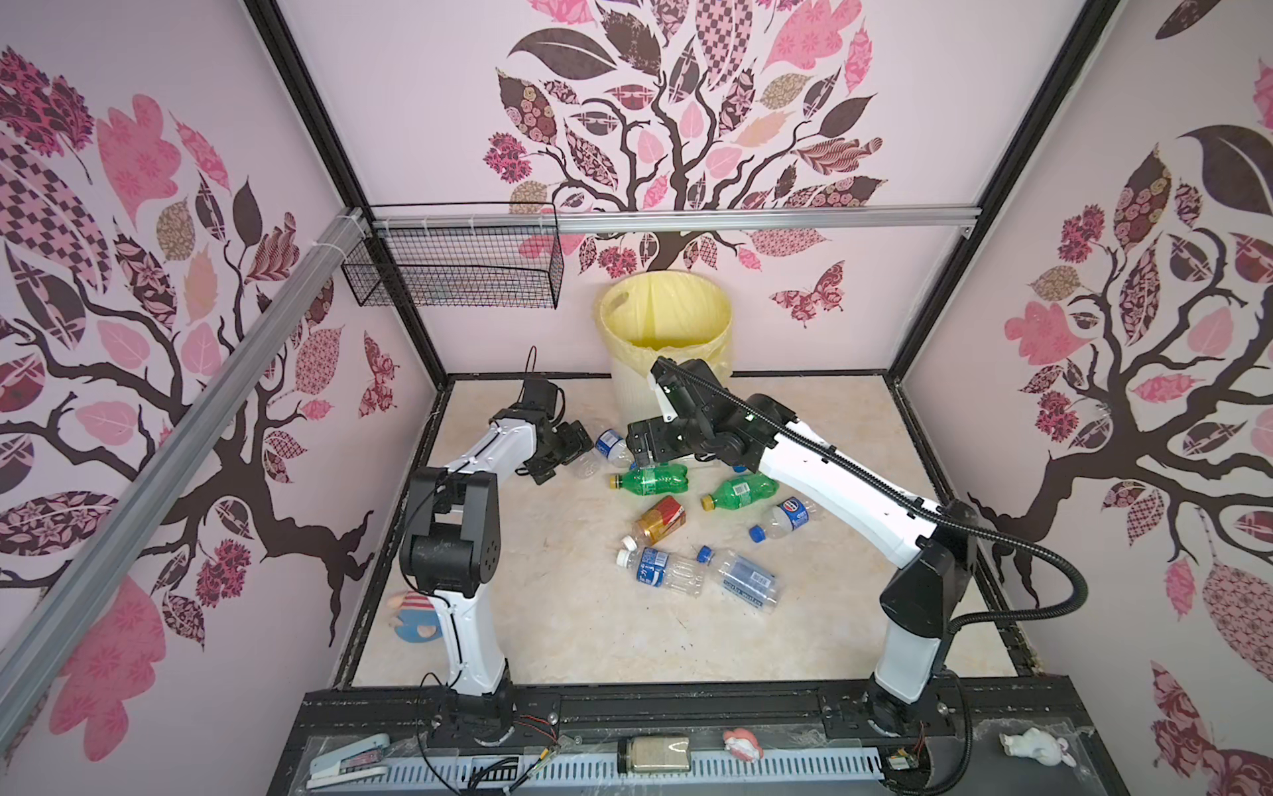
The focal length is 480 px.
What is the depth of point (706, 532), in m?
0.958
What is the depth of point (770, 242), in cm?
101.9
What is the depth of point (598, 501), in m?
1.004
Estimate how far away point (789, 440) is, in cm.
53.1
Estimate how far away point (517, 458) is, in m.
0.679
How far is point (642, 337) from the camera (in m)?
1.120
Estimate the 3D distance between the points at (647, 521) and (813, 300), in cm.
66.0
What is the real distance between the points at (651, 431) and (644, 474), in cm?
30.0
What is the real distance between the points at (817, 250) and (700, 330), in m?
0.301
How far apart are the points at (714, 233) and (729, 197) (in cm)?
8.3
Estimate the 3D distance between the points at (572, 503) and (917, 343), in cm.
90.5
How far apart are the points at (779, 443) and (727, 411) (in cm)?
9.3
